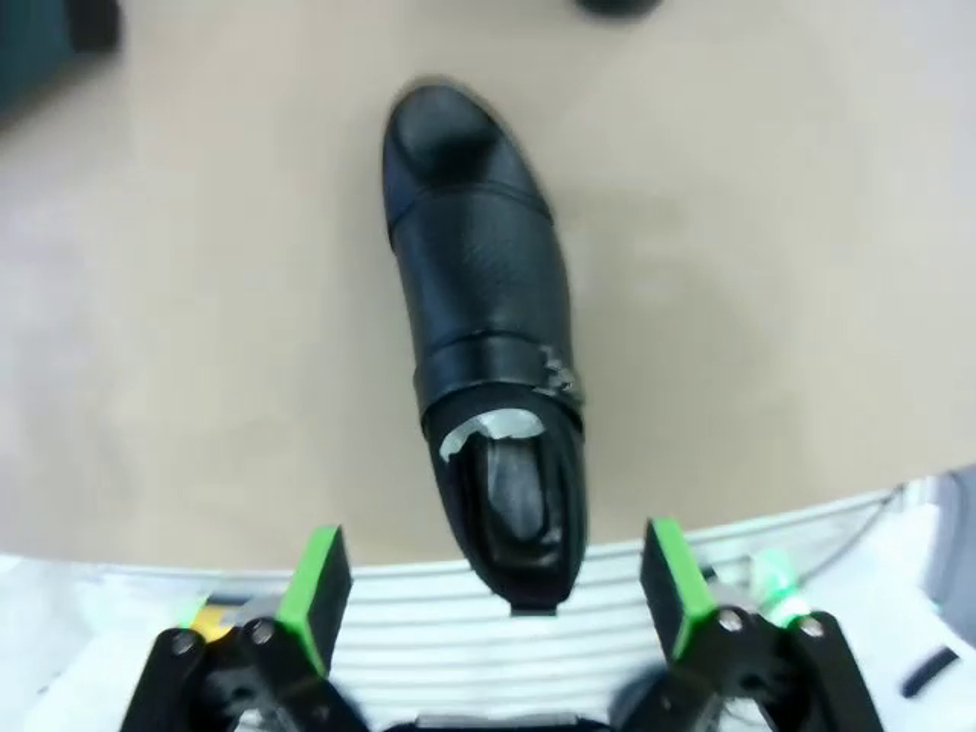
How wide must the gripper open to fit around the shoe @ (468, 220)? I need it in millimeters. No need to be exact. 74 mm
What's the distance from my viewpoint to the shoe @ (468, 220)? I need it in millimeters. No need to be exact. 247 mm
